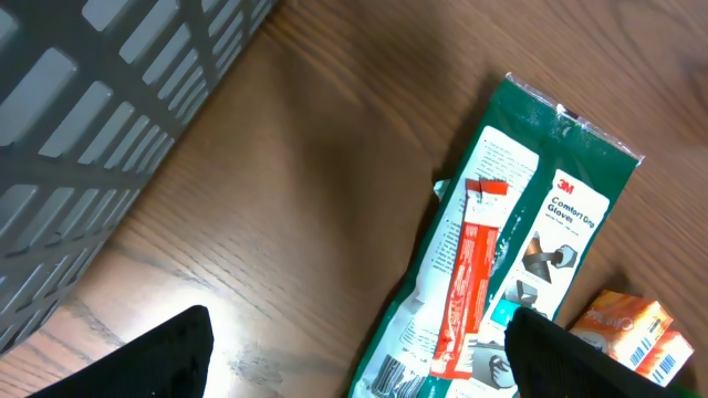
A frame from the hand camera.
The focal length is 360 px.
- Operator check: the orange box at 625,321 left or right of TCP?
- Right.
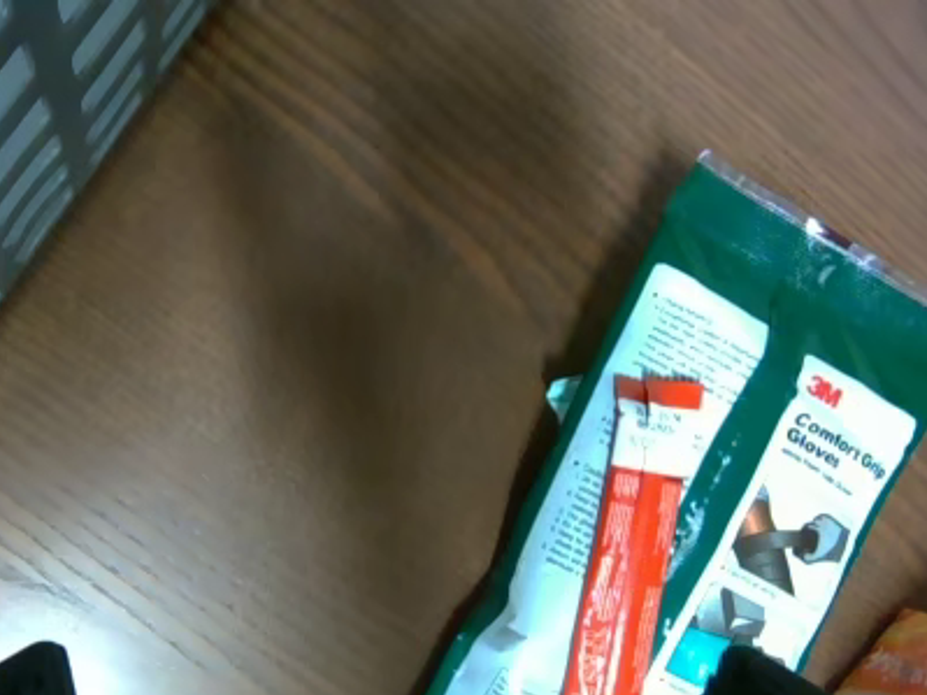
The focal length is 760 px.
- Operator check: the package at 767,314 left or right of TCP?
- Right.
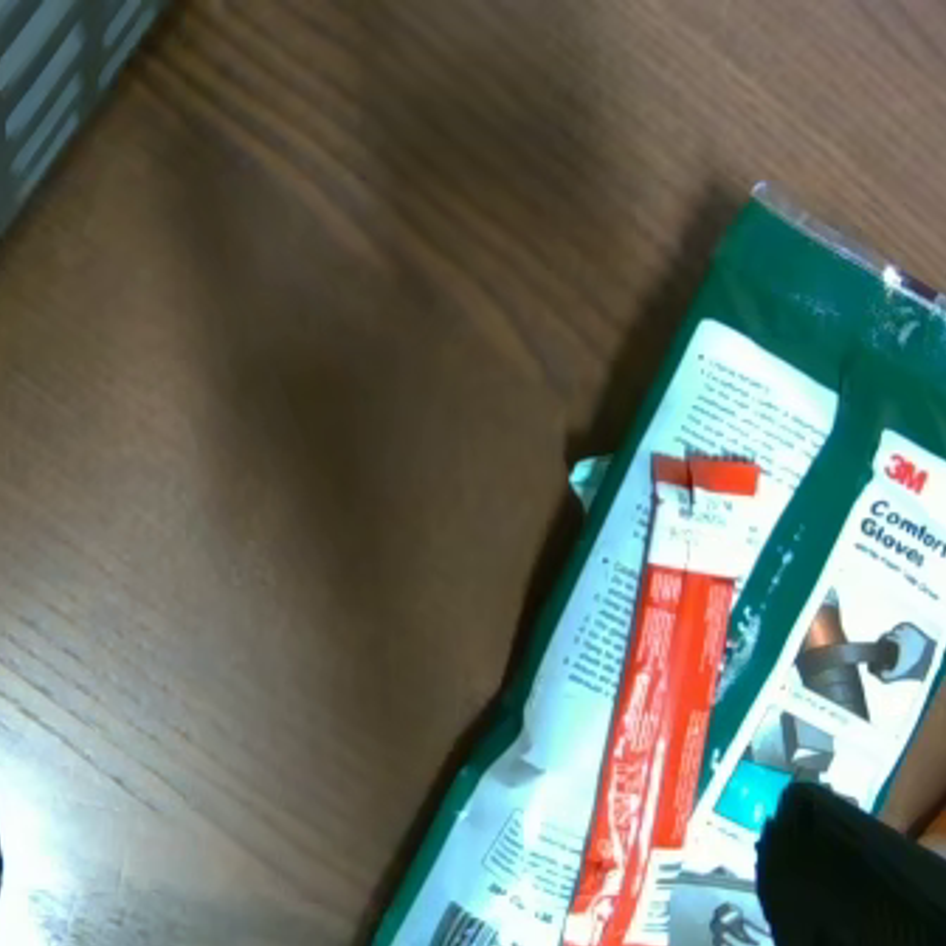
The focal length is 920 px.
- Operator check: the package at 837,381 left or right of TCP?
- Right.
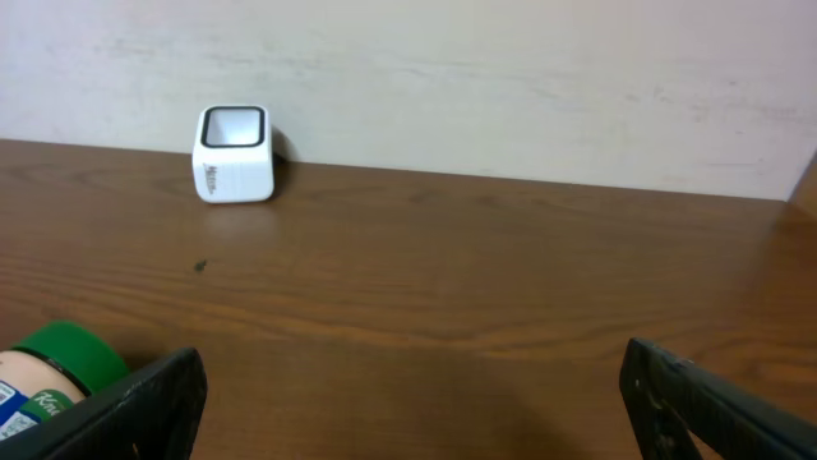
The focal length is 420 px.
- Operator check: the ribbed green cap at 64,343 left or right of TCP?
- Left.
